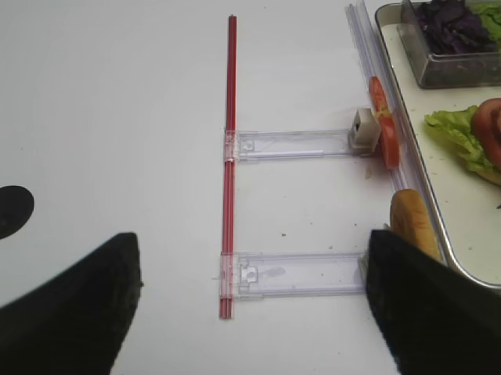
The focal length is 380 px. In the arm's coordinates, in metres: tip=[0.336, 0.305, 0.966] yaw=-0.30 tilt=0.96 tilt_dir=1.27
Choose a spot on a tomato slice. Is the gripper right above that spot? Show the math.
Tomato slice: pixel (388, 141)
Where the gripper would land: (254, 356)
Offset right in the image ≈ 0.119 m
Offset up in the image ≈ 0.159 m
Image right, in the arm's axes = (cos(yaw), sin(yaw)) = (cos(-0.30), sin(-0.30)) = (0.955, -0.296)
Image up, in the arm's axes = (-sin(yaw), cos(yaw)) = (0.296, 0.955)
Move = offset right * image right + offset up * image up = 0.119 * (0.955, -0.296) + 0.159 * (0.296, 0.955) = (0.161, 0.117) m
Target = tip + move = (0.336, 0.305) + (0.161, 0.117) = (0.497, 0.422) m
Length of the move = sqrt(0.161^2 + 0.117^2) = 0.199 m
Lined up (within 0.02 m)? 0.199 >= 0.02, so no
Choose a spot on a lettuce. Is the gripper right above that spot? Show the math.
Lettuce: pixel (449, 126)
Where the gripper would land: (254, 356)
Offset right in the image ≈ 0.198 m
Offset up in the image ≈ 0.202 m
Image right, in the arm's axes = (cos(yaw), sin(yaw)) = (cos(-0.30), sin(-0.30)) = (0.955, -0.296)
Image up, in the arm's axes = (-sin(yaw), cos(yaw)) = (0.296, 0.955)
Move = offset right * image right + offset up * image up = 0.198 * (0.955, -0.296) + 0.202 * (0.296, 0.955) = (0.249, 0.134) m
Target = tip + move = (0.336, 0.305) + (0.249, 0.134) = (0.585, 0.439) m
Length of the move = sqrt(0.249^2 + 0.134^2) = 0.283 m
Lined up (within 0.02 m)? 0.283 >= 0.02, so no
